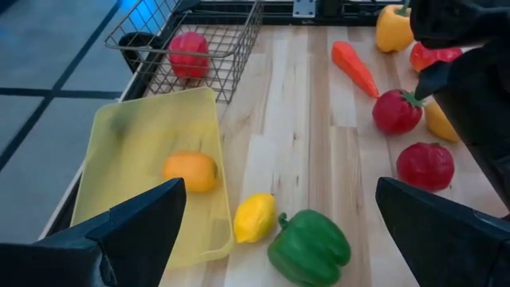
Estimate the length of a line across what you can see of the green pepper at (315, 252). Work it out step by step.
True size ≈ 7.4 cm
Opposite edges: (279, 234), (342, 266)
Size in pixels = √((342 - 279)² + (266 - 234)²) = 71 px
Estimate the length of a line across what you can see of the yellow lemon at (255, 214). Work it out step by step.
True size ≈ 5.8 cm
Opposite edges: (255, 194), (255, 241)
Size in pixels = 241 - 194 = 47 px
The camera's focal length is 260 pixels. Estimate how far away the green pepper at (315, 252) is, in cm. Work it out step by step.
Depth = focal length × true size / size in pixels = 260 × 7.4 / 71 = 27.1 cm
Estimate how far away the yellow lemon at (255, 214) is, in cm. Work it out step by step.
Depth = focal length × true size / size in pixels = 260 × 5.8 / 47 = 32.1 cm
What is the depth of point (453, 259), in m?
0.07
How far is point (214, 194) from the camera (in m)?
0.38
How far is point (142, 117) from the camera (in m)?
0.43
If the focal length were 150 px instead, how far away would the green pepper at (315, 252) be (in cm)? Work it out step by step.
Depth = focal length × true size / size in pixels = 150 × 7.4 / 71 = 15.6 cm
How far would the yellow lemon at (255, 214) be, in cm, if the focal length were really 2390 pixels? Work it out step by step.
Depth = focal length × true size / size in pixels = 2390 × 5.8 / 47 = 294.9 cm
